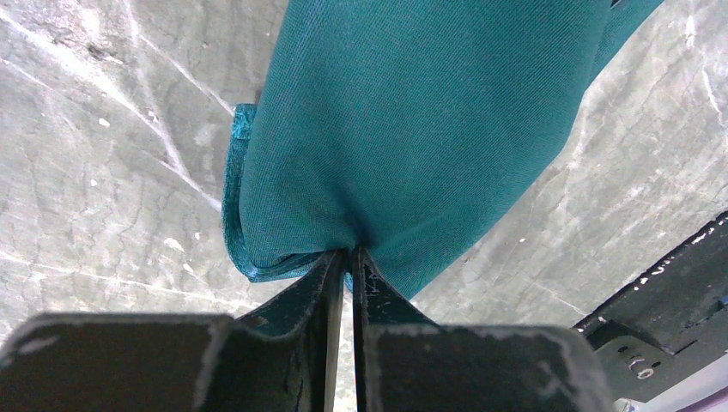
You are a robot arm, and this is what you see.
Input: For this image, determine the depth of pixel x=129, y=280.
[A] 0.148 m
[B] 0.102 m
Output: [A] 0.148 m
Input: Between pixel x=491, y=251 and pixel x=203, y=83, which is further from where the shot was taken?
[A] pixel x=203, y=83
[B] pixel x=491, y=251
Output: [B] pixel x=491, y=251
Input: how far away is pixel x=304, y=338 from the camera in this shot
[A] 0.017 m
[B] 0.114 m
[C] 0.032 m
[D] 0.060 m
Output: [D] 0.060 m
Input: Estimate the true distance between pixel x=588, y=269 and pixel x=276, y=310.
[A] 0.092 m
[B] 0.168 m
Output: [B] 0.168 m
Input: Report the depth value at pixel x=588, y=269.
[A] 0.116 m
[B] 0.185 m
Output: [B] 0.185 m
